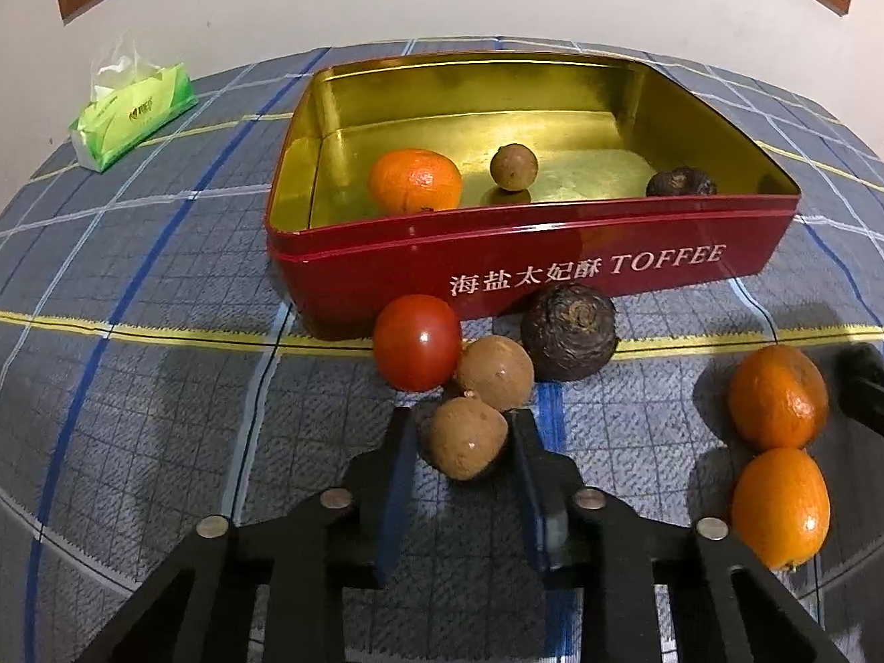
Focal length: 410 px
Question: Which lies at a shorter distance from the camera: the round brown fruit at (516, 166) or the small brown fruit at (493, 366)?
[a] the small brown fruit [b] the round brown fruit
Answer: [a]

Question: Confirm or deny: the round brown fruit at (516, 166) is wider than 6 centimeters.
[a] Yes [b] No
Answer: [b]

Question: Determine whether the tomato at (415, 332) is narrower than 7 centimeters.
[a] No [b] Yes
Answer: [b]

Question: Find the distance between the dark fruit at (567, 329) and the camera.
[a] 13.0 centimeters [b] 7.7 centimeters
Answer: [a]

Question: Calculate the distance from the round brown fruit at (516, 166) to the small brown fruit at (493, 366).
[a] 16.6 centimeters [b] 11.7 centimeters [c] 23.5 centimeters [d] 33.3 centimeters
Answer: [b]

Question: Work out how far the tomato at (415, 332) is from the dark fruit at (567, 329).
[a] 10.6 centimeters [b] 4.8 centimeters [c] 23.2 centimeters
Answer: [b]

